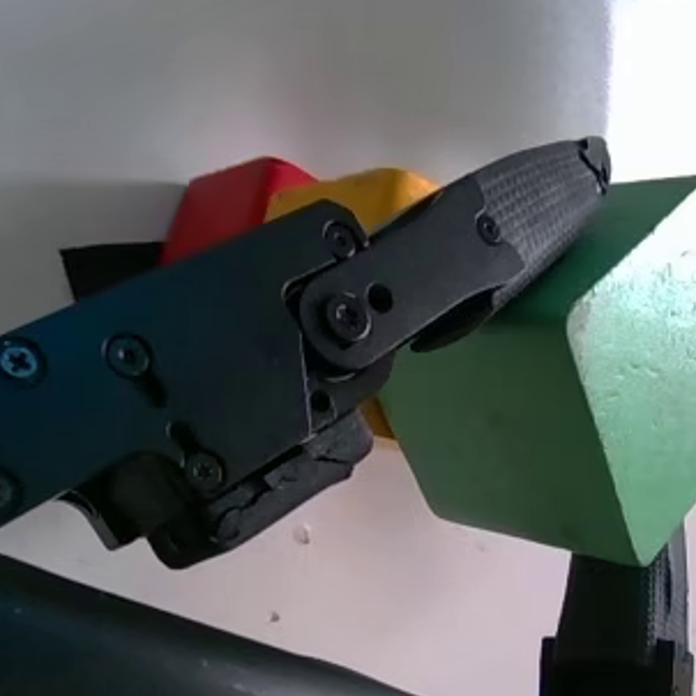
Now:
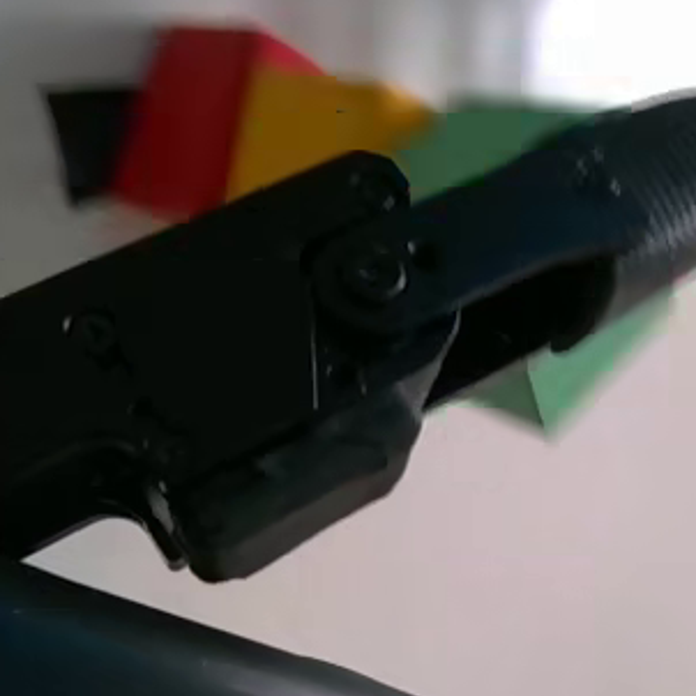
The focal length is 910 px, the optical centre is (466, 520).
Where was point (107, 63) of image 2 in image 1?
[128, 219]
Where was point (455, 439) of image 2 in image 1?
[537, 611]
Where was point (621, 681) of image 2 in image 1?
out of view
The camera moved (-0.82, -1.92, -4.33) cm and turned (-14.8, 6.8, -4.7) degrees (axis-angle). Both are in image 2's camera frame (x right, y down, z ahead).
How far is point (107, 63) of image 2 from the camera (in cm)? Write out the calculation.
Same point in image 1: (128, 219)
Lens distortion: small
Without the rotation = (128, 219) rotated by (14.8, -6.8, 4.7) degrees = (-19, -141)
Parallax in y = -141 - 63 = -204 px
Pixels from centre = -141 - 520 = -661 px
Depth = (focal length * move down - pixels from centre * move ahead) / parallax = (910 * (-1.92) - (-661) * (-4.33)) / (-204) = (-1747.2 - 2862.13) / (-204) = -4609.33 / (-204) = 22.6 cm
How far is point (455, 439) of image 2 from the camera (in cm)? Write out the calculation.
Same point in image 1: (537, 611)
Lens distortion: small
Without the rotation = (537, 611) rotated by (14.8, -6.8, 4.7) degrees = (430, 376)
Parallax in y = 376 - 439 = -63 px
Pixels from centre = 376 - 520 = -144 px
Depth = (focal length * move down - pixels from centre * move ahead) / parallax = (910 * (-1.92) - (-144) * (-4.33)) / (-63) = (-1747.2 - 623.52) / (-63) = -2370.72 / (-63) = 37.6 cm
